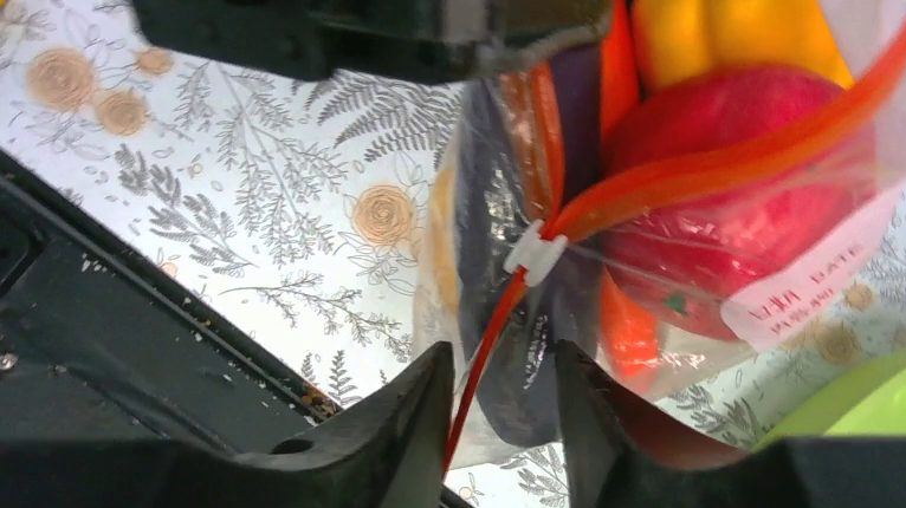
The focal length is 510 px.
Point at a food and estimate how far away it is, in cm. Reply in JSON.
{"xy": [698, 36], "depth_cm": 14.8}
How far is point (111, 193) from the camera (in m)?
0.317
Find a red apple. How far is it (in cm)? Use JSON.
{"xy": [701, 247], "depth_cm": 12.6}
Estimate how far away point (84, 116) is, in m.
0.317
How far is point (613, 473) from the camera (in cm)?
6.9
